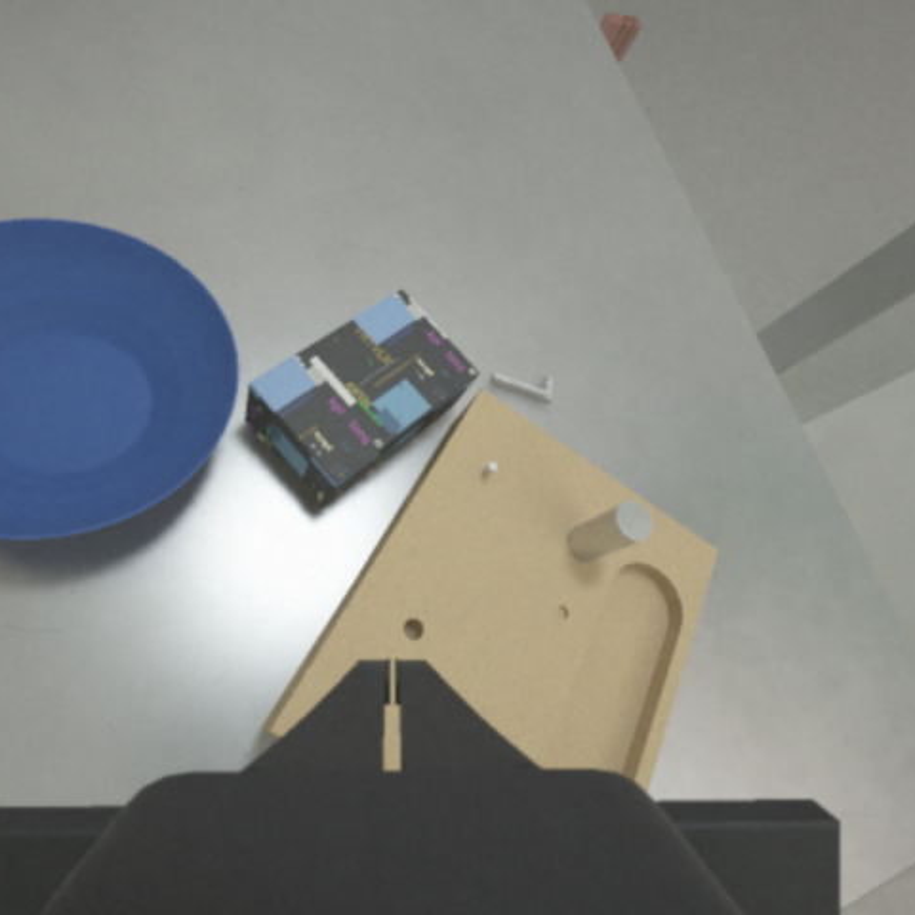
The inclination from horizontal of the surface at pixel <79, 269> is 42°.
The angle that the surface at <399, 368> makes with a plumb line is 90°.
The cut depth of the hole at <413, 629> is 11 mm.
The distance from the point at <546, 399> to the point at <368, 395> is 149 mm.
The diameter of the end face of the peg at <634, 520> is 20 mm.
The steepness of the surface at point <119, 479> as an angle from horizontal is 38°.
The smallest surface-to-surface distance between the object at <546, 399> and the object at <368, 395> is 35 mm.
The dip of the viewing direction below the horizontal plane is 59°.
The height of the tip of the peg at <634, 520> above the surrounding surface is 46 mm.
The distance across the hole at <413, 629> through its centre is 10 mm.
